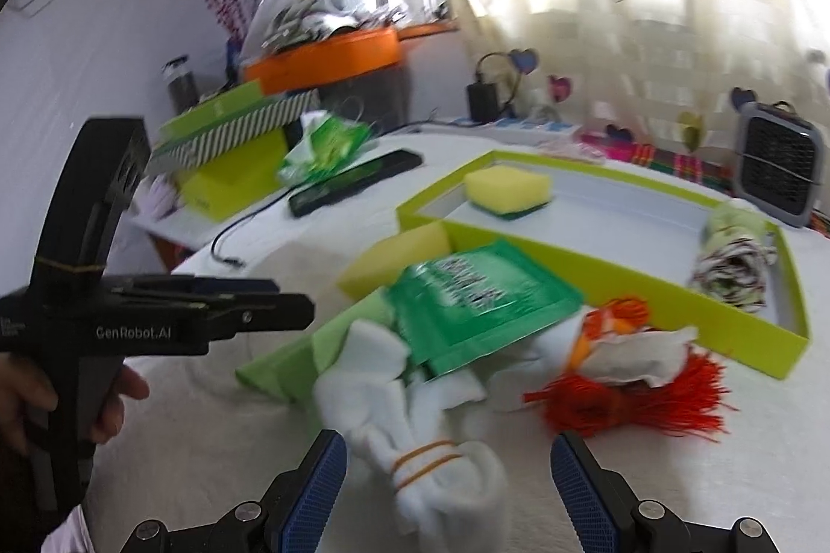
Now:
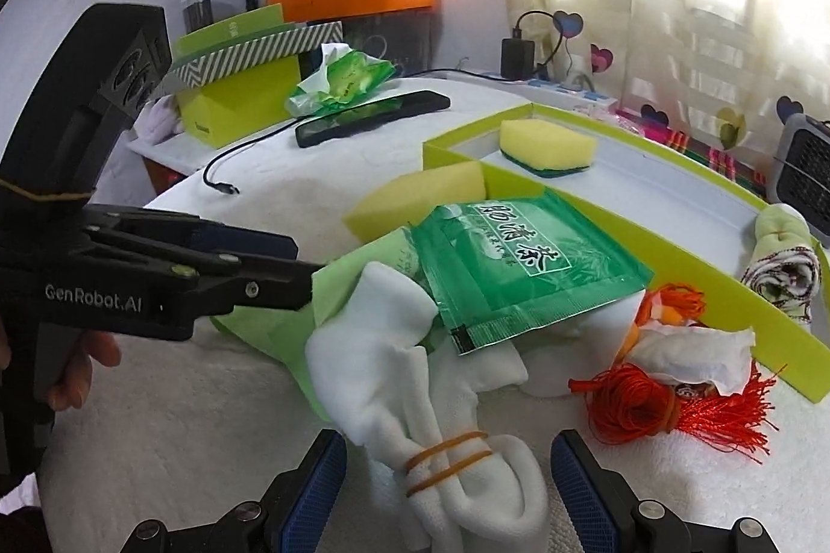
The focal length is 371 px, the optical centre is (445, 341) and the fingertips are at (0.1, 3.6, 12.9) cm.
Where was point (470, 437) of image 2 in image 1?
[440, 444]
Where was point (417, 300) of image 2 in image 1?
[394, 344]
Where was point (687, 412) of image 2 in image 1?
[636, 406]
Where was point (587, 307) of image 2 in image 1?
[527, 332]
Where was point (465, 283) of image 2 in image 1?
[429, 327]
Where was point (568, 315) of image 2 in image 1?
[512, 341]
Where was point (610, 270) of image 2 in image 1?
[549, 298]
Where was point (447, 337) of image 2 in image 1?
[417, 370]
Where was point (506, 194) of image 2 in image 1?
[464, 247]
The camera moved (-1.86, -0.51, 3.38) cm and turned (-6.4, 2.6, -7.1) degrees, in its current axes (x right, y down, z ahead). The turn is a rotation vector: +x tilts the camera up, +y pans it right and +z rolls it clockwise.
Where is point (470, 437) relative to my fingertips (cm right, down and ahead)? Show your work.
In image 1: (440, 444)
Lens distortion: small
With the camera's turn undone = (440, 444) rotated by (6.4, -2.6, 7.1) degrees = (414, 398)
Disparity in x = 414 - 470 = -56 px
Pixels from centre = 414 - 445 = -31 px
Depth = (focal length * move right - pixels from centre * move ahead) / disparity = (371 * (-1.86) - (-31) * 3.38) / (-56) = (-690.06 - (-104.78)) / (-56) = -585.28 / (-56) = 10.5 cm
Right of the camera = (x - centre x) * depth / focal length = (470 - 445) * 10.5 / 371 = 0.7 cm
Down from the camera = (y - centre y) * depth / focal length = (437 - 341) * 10.5 / 371 = 2.7 cm
From the fingertips = (right, down, depth) - fingertips = (0.7, 2.7, 10.5) - (0.1, 3.6, 12.9) = (0.6, -0.9, -2.4) cm
Between the fingers? maybe
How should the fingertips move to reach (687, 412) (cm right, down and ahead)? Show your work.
In image 1: (636, 406)
Lens distortion: too large to triangulate
Depth by eye ~ 11.5 cm
Right of the camera ~ 9.0 cm
Down from the camera ~ 2.6 cm
From the fingertips = (right, down, depth) - fingertips = (9.0, 2.6, 11.5) - (0.1, 3.6, 12.9) = (8.9, -1.0, -1.4) cm
Between the fingers? no
